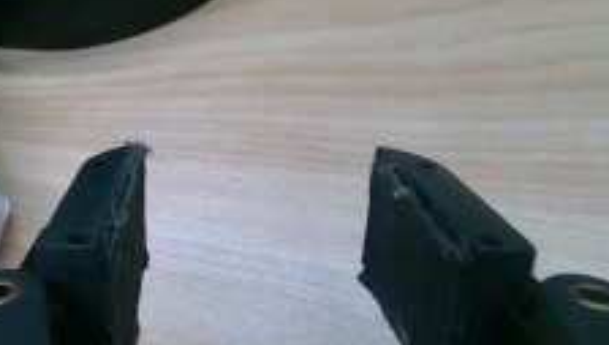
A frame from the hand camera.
Between point (159,28) and point (191,58), how far is it, in millimeters? Leave out the unit.
25
Estimate the true distance between point (360,311) and point (585,61). Report lengths in millimeters. Leave out the unit.
107
Give me the direct distance from point (1,156) to point (96,251). Report lengths in millimeters. Leave out the unit.
145
Could you estimate how far point (96,251) is from the camera, in millimeters? Leave out the unit.
70
whats closer to the camera point (159,28) or point (585,61)
point (585,61)
How far does the camera sit from point (191,58), in millimeters? Leave out the unit.
212
